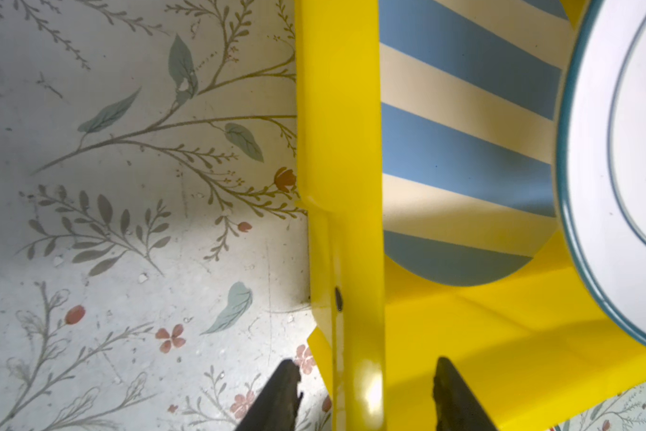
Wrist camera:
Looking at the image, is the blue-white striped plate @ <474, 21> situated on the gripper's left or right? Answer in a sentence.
To reach the blue-white striped plate @ <474, 21>, the hand has to go right.
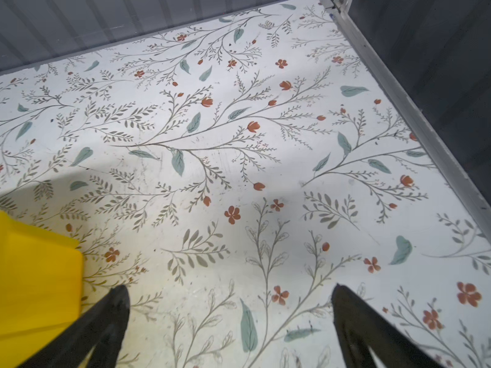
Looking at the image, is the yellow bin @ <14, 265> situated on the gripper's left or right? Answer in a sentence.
To reach the yellow bin, the hand has to go left.
